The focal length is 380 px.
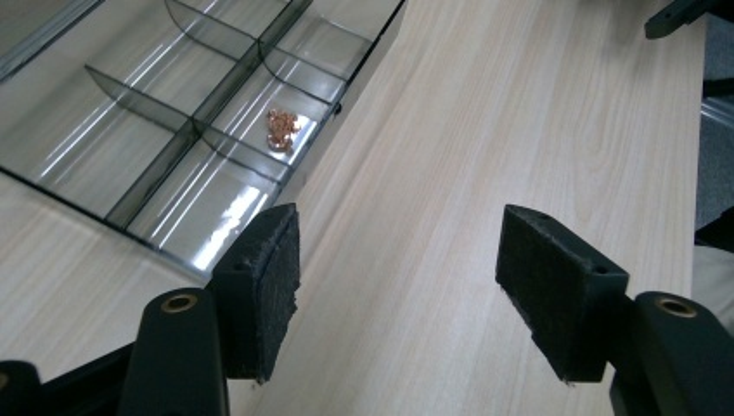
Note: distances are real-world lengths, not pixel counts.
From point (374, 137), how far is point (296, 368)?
0.423ft

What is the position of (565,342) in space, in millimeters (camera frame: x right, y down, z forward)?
(39, 26, 74)

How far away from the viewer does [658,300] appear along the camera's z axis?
65 millimetres

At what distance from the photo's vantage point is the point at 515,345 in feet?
0.601

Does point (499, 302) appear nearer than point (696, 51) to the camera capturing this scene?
Yes

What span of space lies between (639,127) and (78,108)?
34.3cm

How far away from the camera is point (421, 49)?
0.255 m

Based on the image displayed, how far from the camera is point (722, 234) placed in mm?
434

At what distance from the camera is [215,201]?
187 millimetres

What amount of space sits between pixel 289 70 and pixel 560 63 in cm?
19.3

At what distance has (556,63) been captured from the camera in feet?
0.887

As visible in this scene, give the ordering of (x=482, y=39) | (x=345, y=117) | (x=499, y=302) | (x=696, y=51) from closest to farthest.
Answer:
1. (x=499, y=302)
2. (x=345, y=117)
3. (x=482, y=39)
4. (x=696, y=51)

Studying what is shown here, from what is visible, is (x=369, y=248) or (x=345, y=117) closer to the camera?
(x=369, y=248)

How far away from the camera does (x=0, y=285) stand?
0.160 m

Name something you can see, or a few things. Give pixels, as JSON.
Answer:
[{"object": "box", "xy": [199, 111]}]

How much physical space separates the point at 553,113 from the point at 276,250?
0.234 meters

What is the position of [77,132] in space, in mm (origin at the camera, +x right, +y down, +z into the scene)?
(-149, -39, 191)

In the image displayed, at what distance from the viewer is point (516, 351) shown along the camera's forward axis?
18.2cm
